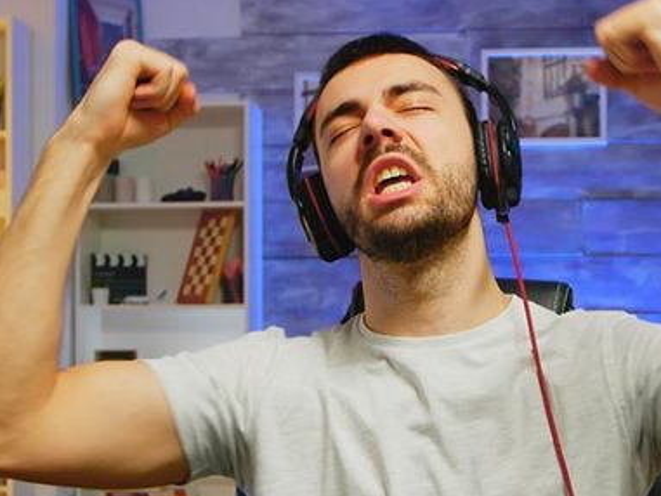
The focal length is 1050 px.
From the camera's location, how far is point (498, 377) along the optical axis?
1197mm

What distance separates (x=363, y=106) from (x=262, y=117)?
10.7 ft

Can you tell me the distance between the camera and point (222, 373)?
1253 mm

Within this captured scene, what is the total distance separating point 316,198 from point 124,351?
3.05 meters

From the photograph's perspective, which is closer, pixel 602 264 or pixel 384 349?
pixel 384 349

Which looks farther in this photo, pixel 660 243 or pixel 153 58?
pixel 660 243

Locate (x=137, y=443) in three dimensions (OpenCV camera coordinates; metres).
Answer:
(-0.21, 0.22, 1.18)

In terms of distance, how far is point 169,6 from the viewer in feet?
15.2

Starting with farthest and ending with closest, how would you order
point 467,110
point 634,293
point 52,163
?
1. point 634,293
2. point 467,110
3. point 52,163

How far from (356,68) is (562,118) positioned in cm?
315

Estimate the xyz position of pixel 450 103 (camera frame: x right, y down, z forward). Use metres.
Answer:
(0.15, -0.18, 1.33)

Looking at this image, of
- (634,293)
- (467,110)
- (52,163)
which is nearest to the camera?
(52,163)

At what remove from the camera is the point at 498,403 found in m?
1.17

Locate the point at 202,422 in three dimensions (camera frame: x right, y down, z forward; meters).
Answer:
(-0.15, 0.20, 1.21)

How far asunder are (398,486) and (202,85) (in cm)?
367

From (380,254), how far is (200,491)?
10.4 ft

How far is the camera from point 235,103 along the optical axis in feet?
13.7

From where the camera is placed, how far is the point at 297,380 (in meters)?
1.25

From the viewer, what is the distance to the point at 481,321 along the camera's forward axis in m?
1.29

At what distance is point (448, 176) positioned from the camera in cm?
127

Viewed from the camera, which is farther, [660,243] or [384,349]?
[660,243]

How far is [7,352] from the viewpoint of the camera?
107 cm

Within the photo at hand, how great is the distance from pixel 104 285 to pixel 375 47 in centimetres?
314
